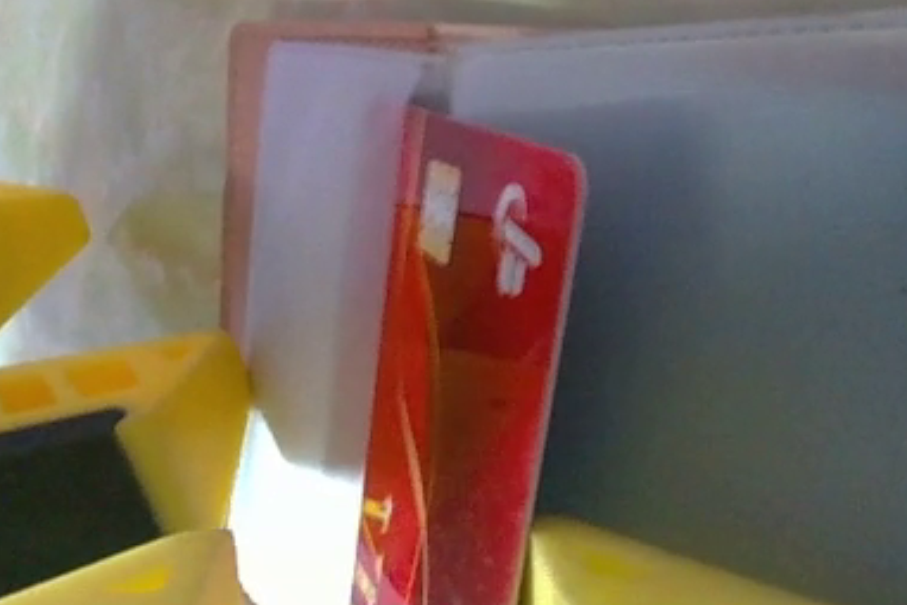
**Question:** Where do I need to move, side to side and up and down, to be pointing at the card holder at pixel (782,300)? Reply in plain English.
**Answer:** Move the gripper 1.5 inches to the right and 1.1 inches up.

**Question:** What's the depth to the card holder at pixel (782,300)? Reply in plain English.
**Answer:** Roughly 3.4 inches.

